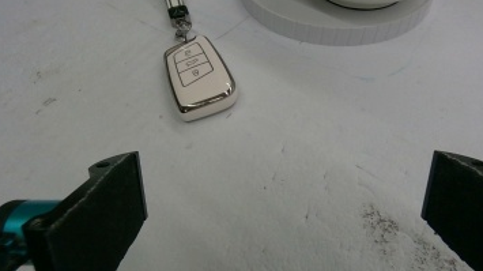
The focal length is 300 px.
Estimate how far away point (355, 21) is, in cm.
21.9
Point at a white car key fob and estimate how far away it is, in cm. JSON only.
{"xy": [202, 82], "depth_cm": 18.4}
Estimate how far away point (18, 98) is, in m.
0.21
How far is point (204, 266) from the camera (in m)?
0.14
